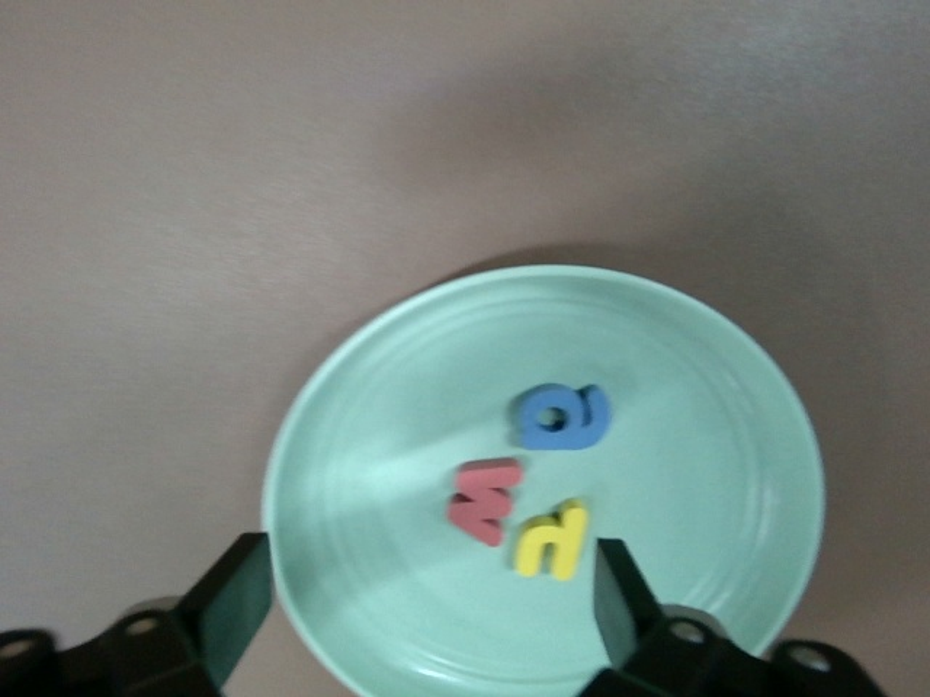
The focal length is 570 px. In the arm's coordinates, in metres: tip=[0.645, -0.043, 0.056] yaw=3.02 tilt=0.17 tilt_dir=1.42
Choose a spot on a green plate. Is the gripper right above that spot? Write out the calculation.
Green plate: pixel (362, 434)
Spot straight below the gripper: (443, 476)
Error right in the picture ≈ -0.030 m
Error up in the picture ≈ 0.020 m
Picture right, in the arm's axes = (cos(yaw), sin(yaw)) = (cos(3.02), sin(3.02)) = (-0.993, 0.121)
Picture up, in the arm's axes = (-sin(yaw), cos(yaw)) = (-0.121, -0.993)
Move = error right × picture right + error up × picture up = -0.030 × (-0.993, 0.121) + 0.020 × (-0.121, -0.993) = (0.027, -0.023) m
New position = tip + move = (0.645, -0.043) + (0.027, -0.023) = (0.672, -0.066) m
Length of the move = √(0.027² + (-0.023)²) = 0.035 m
Lined up (within 0.02 m)? 0.035 ≥ 0.02, so no
